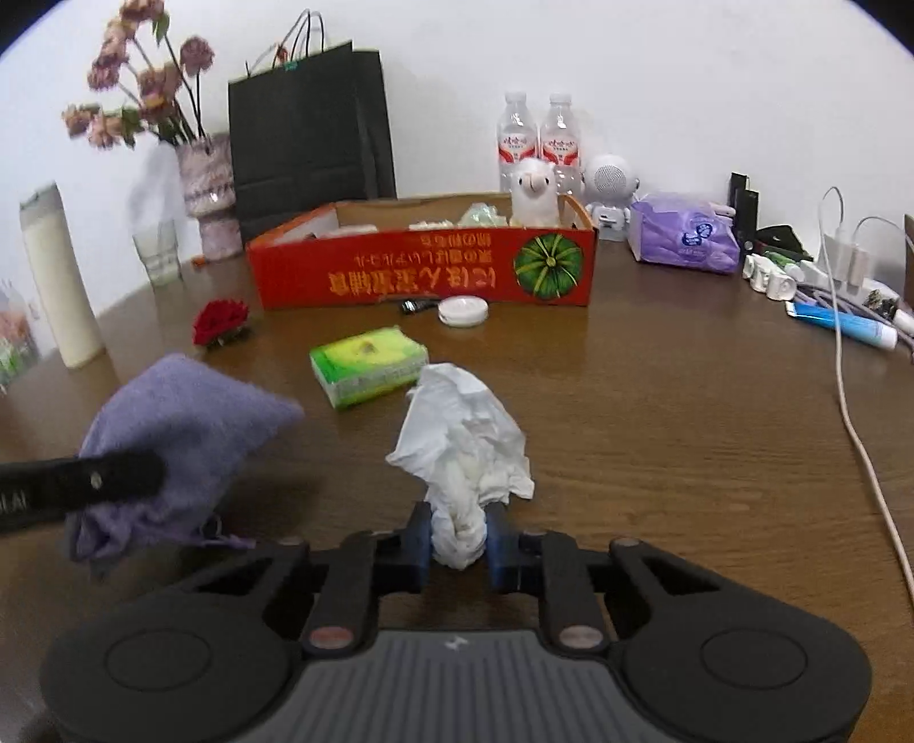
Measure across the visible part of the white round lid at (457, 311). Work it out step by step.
Real size ≈ 3.9 cm
Opposite edges: (438, 311), (488, 311)
Size in pixels = 488 - 438 = 50 px
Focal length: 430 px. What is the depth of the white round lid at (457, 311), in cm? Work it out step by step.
Depth = focal length · real size / size in pixels = 430 · 3.9 / 50 = 33.5 cm
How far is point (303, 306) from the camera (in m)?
0.39
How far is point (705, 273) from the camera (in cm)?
43.9
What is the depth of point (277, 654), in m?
0.05
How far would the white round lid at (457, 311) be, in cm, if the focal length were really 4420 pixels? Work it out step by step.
Depth = focal length · real size / size in pixels = 4420 · 3.9 / 50 = 344.8 cm
